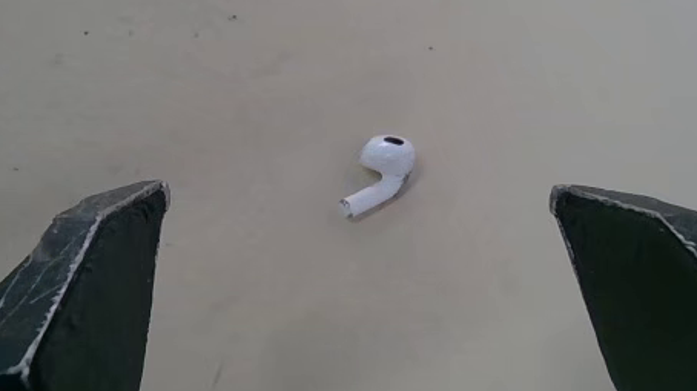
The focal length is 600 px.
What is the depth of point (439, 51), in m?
0.217
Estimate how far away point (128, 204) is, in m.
0.083
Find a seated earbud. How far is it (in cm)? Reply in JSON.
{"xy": [389, 154], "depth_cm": 17.9}
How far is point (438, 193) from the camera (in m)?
0.183
